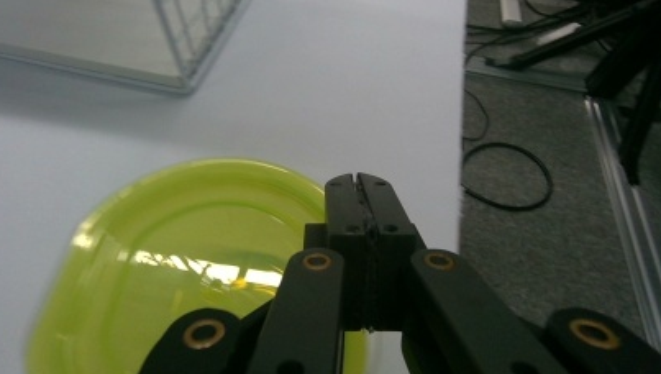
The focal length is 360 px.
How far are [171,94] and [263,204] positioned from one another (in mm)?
119

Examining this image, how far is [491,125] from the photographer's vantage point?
43.94 inches

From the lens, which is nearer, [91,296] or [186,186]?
[91,296]

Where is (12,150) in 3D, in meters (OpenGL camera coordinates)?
(-0.199, 0.023, -0.217)

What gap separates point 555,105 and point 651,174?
0.331 m

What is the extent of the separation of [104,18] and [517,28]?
1470mm

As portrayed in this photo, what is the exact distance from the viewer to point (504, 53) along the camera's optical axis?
4.228ft

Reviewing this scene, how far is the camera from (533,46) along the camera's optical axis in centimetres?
131.4

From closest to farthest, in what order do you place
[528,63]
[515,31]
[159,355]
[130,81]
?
[159,355]
[130,81]
[528,63]
[515,31]

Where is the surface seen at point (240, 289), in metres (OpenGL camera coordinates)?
(-0.043, -0.049, -0.170)

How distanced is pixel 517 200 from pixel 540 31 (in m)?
0.780

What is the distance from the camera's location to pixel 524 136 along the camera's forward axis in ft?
3.613

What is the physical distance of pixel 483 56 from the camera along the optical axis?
1286mm

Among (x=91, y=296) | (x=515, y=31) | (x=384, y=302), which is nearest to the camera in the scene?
(x=384, y=302)

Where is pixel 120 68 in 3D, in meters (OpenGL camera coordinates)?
(-0.143, 0.081, -0.238)

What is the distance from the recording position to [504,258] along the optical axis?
0.895 meters

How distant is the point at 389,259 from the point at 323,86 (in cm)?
20.0

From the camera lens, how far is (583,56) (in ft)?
4.266

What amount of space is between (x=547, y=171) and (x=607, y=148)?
9.59 inches

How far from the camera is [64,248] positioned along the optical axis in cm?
18.9

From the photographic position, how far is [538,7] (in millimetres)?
1436

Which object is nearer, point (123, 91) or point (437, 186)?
point (437, 186)

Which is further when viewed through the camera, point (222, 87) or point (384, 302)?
point (222, 87)
